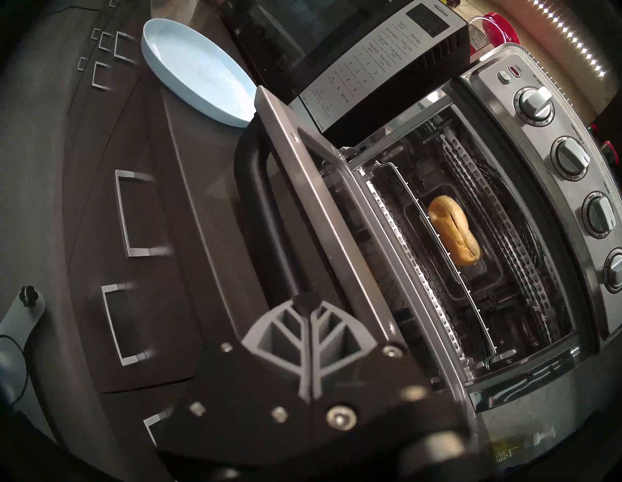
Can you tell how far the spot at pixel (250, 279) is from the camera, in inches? About 7.0 in.
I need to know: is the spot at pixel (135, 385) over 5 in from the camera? Yes.
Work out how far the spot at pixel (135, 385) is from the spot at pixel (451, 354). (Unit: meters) About 0.413 m.
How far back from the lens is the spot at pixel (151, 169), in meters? About 0.220 m.
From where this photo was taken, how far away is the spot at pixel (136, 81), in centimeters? About 26.4 cm.
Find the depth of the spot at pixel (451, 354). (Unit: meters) About 0.260 m.
